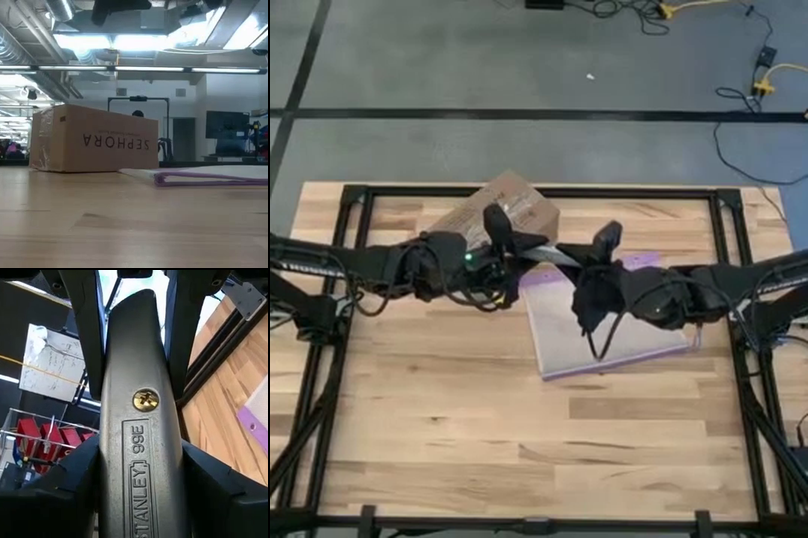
From where the camera sits, does the surface at (217, 403) lie nearer than the surface at (146, 411)? Return a boolean.
=> False
From where the camera sits, does the surface at (248, 326) lie nearer than the grey knife at (139, 455)? Return a boolean.
=> False
From where the camera sits, does the surface at (35, 335) lie nearer than the surface at (254, 448)? Return a boolean.
=> False
Next, the distance between the grey knife at (139, 455) and the surface at (35, 335). Tell me briefly.
=> ~335.1cm
